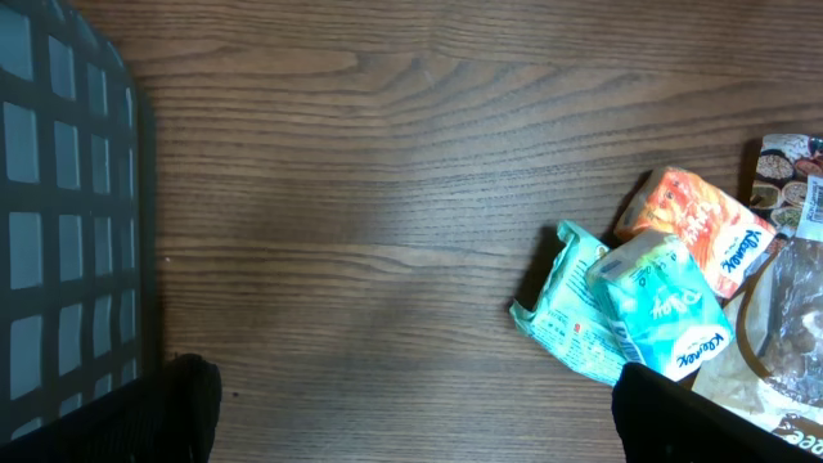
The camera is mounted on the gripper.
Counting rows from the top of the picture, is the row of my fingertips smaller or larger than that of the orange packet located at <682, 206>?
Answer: The row number is larger for the fingertips.
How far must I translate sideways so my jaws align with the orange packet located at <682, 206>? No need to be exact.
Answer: That's 16 centimeters right.
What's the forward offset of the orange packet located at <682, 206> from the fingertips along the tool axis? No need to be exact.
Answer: Approximately 16 centimeters.
